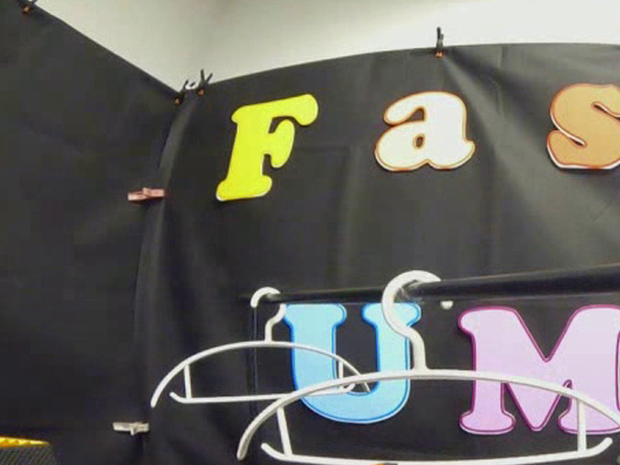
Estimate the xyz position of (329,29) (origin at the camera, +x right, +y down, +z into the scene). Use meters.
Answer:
(-0.003, -0.754, 1.343)

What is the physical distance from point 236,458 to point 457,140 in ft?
3.412

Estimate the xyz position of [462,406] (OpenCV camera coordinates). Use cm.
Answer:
(28.5, 40.2, 78.6)

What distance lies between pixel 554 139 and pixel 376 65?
0.558m

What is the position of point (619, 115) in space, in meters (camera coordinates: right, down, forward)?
(0.727, -0.357, 0.857)

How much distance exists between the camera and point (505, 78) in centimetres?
101.3

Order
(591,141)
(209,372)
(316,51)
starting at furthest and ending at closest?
(316,51) > (209,372) > (591,141)

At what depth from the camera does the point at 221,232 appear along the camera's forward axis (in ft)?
3.772

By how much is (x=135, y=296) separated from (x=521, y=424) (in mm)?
1027

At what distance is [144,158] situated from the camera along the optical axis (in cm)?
123.2

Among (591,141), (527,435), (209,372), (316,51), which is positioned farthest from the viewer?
(316,51)

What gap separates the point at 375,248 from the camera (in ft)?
3.244

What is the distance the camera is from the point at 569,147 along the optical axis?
885 mm

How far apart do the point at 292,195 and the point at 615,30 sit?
3.731 feet

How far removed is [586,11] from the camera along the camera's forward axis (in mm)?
1087

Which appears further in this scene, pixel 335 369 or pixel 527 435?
pixel 335 369

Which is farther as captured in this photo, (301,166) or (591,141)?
(301,166)

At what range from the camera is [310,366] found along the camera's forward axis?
963 mm

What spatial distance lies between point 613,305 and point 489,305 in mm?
263

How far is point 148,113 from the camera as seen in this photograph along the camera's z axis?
4.068ft

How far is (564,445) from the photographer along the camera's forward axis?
0.667 m

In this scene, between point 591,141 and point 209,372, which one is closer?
point 591,141

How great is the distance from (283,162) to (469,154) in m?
0.474
